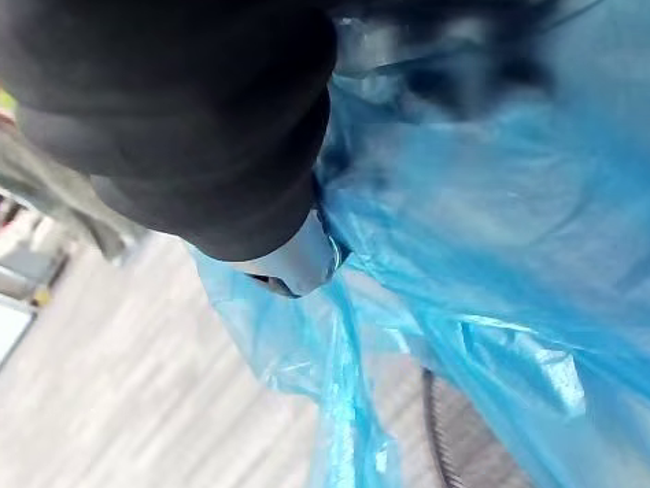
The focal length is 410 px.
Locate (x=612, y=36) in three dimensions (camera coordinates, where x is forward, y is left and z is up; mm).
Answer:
(155, -113, 82)

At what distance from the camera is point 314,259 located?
146mm

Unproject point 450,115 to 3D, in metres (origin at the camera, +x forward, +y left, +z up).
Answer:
(0.138, -0.043, 0.044)

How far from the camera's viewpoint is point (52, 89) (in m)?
0.146

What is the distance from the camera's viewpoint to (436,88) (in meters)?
0.130

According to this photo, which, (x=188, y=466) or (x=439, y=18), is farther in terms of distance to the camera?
(x=188, y=466)

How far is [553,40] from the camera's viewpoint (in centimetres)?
11.8

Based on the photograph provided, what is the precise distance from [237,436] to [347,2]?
3.132ft

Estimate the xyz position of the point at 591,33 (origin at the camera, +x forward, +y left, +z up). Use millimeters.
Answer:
(128, -86, 68)

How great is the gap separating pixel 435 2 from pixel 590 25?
0.167ft

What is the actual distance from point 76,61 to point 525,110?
6.12 inches

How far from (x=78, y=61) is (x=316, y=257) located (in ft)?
0.328

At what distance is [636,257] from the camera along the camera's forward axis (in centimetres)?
16.5

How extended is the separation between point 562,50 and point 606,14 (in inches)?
0.79

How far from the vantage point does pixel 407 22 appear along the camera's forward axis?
11.8 cm

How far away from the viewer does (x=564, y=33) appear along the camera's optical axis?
117mm

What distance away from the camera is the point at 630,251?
164mm

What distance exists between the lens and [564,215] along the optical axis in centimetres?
15.1

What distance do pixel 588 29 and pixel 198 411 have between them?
44.08 inches
